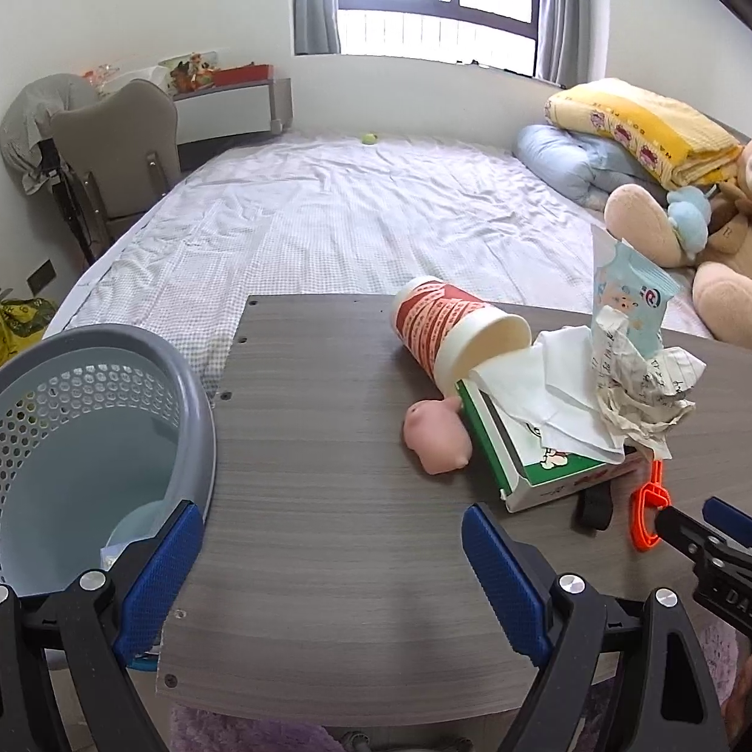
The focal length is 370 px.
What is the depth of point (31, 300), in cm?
91.3
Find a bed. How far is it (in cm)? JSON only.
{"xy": [364, 207], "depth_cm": 67.6}
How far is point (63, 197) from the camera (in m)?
0.943
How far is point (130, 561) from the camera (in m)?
0.078
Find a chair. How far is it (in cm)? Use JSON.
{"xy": [115, 152], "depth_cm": 81.9}
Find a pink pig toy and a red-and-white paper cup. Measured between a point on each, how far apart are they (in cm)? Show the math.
Pink pig toy: at (436, 434), depth ≈ 19.6 cm
Red-and-white paper cup: at (446, 331), depth ≈ 20.2 cm
Gap in the image plane ≈ 5.8 cm
Depth gap = 20.2 − 19.6 = 0.6 cm
Straight-line distance = √(gap in the image plane² + depth gap²) = √(5.8² + 0.6²) = 5.8 cm
